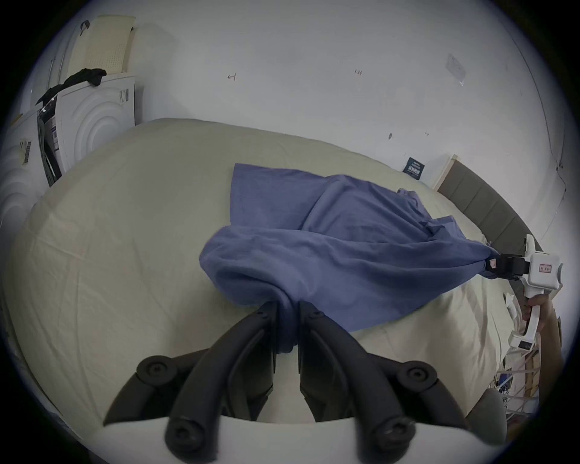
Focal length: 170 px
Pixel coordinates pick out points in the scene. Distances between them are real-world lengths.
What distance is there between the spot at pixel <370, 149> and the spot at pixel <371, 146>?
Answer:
around 1.8 centimeters
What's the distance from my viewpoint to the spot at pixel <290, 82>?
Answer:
around 66.7 centimeters
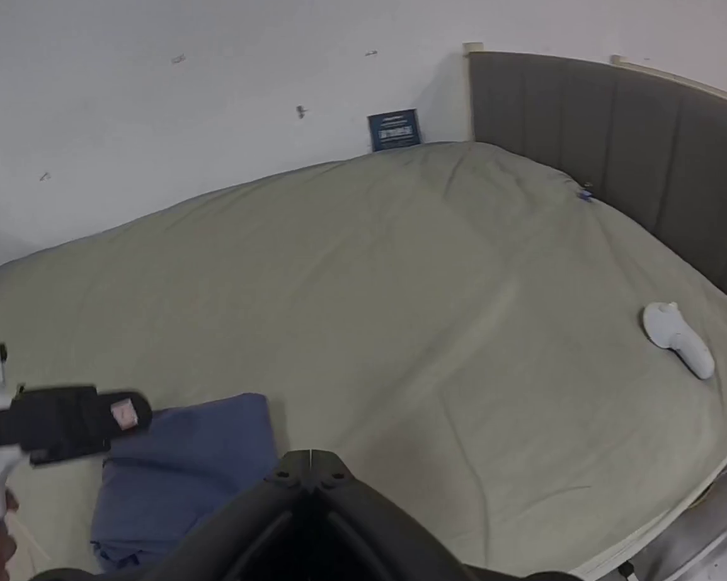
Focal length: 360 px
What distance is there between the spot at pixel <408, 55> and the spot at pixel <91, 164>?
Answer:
around 117.2 centimeters
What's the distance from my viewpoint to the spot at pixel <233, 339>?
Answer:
around 49.4 centimeters
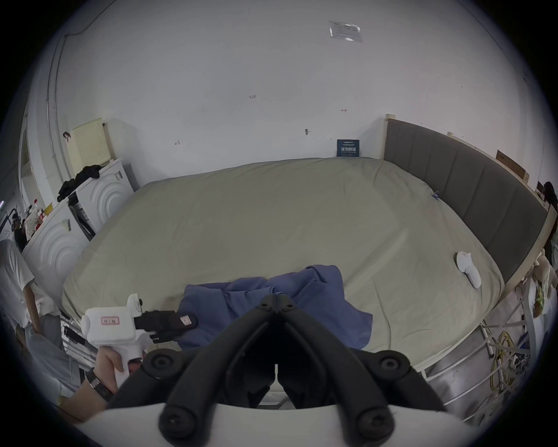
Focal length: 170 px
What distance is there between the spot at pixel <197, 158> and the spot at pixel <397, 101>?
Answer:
around 161.7 centimeters
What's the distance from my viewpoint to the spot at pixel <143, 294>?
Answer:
around 34.3 centimeters
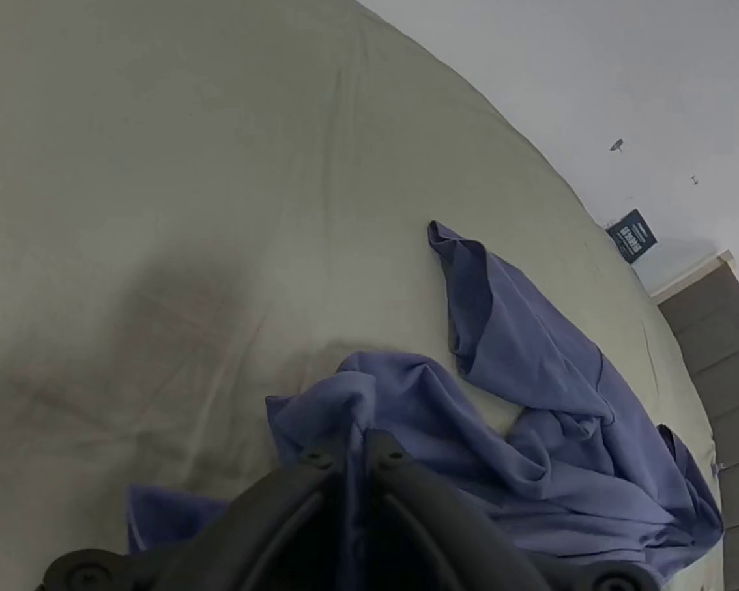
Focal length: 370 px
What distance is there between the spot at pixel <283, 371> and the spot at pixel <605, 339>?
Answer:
around 44.5 centimeters
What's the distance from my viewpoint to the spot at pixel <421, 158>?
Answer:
around 31.8 centimeters
